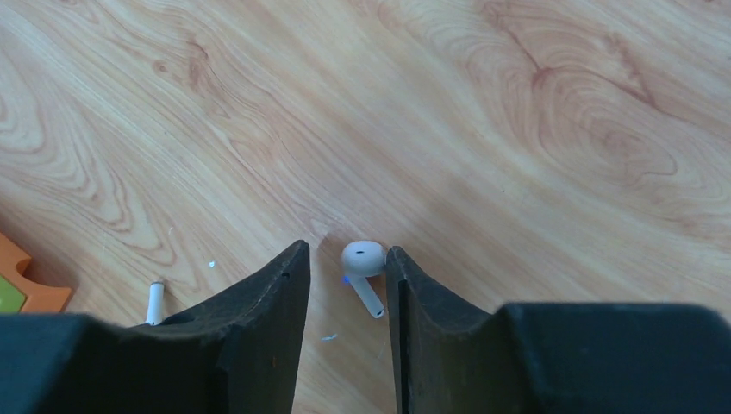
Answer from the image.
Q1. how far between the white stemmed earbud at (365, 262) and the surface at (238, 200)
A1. ~0.066 metres

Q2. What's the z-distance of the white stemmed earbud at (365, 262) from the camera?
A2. ~0.157 metres

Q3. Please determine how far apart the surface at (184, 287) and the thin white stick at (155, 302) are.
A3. ~0.013 metres

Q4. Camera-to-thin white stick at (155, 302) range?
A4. ~0.167 metres

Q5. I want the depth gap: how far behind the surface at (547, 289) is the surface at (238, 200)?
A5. ~0.027 metres

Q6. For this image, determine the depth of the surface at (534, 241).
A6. ~0.147 metres

